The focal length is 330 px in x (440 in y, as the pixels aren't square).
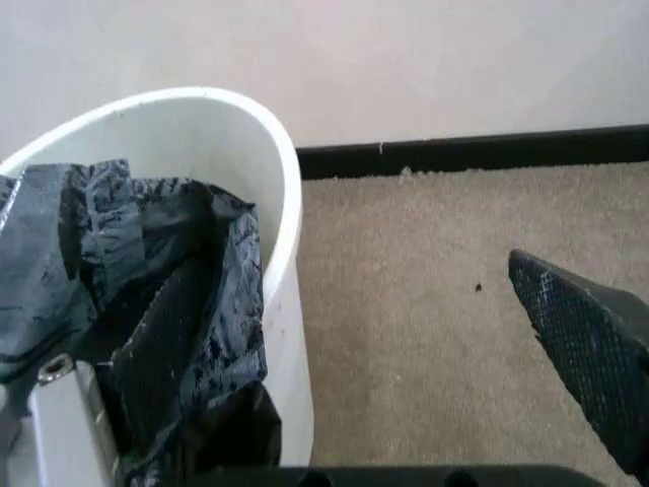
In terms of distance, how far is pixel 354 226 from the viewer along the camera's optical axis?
1.865 feet

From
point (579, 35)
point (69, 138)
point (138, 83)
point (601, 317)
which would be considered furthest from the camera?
point (138, 83)

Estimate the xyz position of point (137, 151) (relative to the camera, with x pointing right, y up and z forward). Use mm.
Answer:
(-173, 67, 312)

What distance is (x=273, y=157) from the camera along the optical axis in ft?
0.82

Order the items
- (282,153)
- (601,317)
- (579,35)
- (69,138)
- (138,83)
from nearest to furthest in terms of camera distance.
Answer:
(601,317) → (282,153) → (69,138) → (579,35) → (138,83)

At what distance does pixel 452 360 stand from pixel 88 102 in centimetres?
69.0

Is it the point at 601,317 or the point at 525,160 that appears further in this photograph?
the point at 525,160

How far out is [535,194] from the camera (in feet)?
1.83

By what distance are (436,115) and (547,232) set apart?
0.23m

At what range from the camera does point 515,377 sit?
398mm

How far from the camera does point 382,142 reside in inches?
23.52

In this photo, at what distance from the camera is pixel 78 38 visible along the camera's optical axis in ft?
1.76

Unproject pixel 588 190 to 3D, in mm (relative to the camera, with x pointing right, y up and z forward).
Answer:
(457, 71, 549)

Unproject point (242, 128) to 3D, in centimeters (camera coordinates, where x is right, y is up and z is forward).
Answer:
(-6.5, 7.6, 28.2)

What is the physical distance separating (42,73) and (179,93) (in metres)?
0.47

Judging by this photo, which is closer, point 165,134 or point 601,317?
point 601,317

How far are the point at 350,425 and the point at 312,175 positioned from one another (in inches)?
14.38

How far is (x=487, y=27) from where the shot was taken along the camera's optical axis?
47.7 cm

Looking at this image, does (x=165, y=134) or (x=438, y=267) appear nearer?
(x=165, y=134)

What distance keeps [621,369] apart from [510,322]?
0.41 m

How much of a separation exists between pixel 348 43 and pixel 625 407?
0.51 meters

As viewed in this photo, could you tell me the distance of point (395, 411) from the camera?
15.46 inches

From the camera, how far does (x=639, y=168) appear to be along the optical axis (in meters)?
0.56
